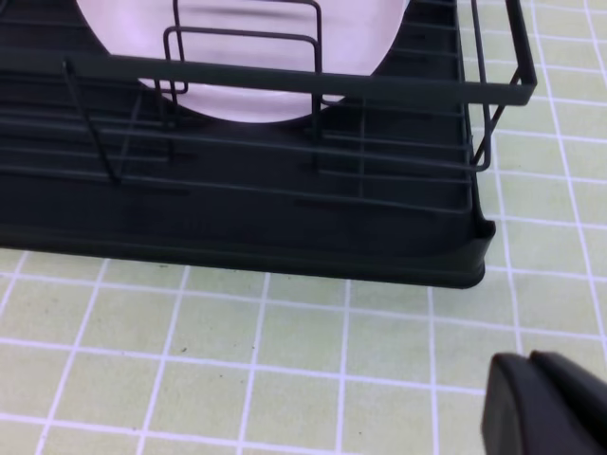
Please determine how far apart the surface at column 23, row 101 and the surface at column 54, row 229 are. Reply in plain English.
The real-world distance between the surface at column 23, row 101 and the surface at column 54, row 229 is approximately 106 millimetres.
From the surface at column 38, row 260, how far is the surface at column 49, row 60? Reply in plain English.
Measured point to point, the surface at column 38, row 260 and the surface at column 49, row 60 are 127 millimetres apart.
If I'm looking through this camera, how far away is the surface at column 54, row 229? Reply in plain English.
From the viewpoint of this photo, the surface at column 54, row 229 is 338 millimetres away.
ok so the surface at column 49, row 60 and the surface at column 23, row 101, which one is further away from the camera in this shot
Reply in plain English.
Seen from the camera, of the surface at column 49, row 60 and the surface at column 23, row 101 the further one is the surface at column 23, row 101.
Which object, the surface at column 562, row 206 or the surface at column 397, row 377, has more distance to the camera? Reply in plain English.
Seen from the camera, of the surface at column 562, row 206 and the surface at column 397, row 377 the further one is the surface at column 562, row 206.
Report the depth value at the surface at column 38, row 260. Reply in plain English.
The camera sees the surface at column 38, row 260 at a depth of 340 millimetres.
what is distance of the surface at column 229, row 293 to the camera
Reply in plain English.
Seen from the camera, the surface at column 229, row 293 lies at a depth of 337 millimetres.
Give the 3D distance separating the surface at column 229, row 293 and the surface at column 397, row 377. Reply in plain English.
As the crow flies, the surface at column 229, row 293 to the surface at column 397, row 377 is 106 millimetres.
